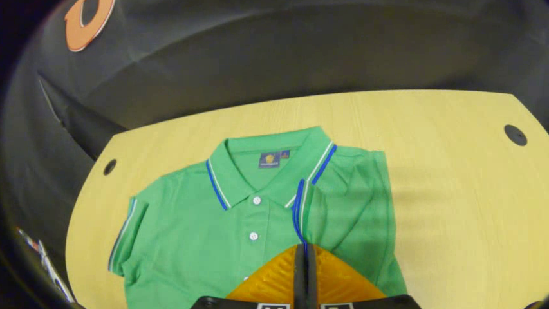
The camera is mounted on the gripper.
<question>Between pixel (x=471, y=126) and pixel (x=459, y=75), how much farther out is the latter, in inches?</question>
<answer>About 1.5 inches further away.</answer>
<question>Can you see whether pixel (x=190, y=206) or pixel (x=418, y=189) is farther from the camera?</question>
<answer>Pixel (x=190, y=206).</answer>
<question>Say the depth of pixel (x=340, y=9). In inches, please.</question>
<answer>Depth: 8.5 inches.</answer>
